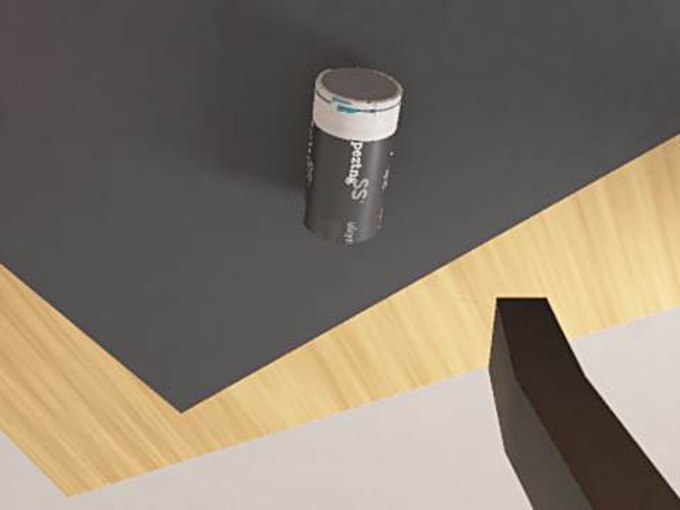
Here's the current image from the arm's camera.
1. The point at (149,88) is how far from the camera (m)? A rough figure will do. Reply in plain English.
The point at (149,88) appears at a camera distance of 0.27 m.
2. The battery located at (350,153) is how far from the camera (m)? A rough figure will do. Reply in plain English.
The battery located at (350,153) appears at a camera distance of 0.25 m.
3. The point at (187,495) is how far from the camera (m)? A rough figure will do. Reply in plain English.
The point at (187,495) appears at a camera distance of 1.66 m.
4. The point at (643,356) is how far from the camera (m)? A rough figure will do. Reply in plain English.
The point at (643,356) appears at a camera distance of 1.44 m.
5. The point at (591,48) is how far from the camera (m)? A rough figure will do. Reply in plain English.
The point at (591,48) appears at a camera distance of 0.26 m.
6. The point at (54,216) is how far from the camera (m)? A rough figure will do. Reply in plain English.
The point at (54,216) appears at a camera distance of 0.29 m.
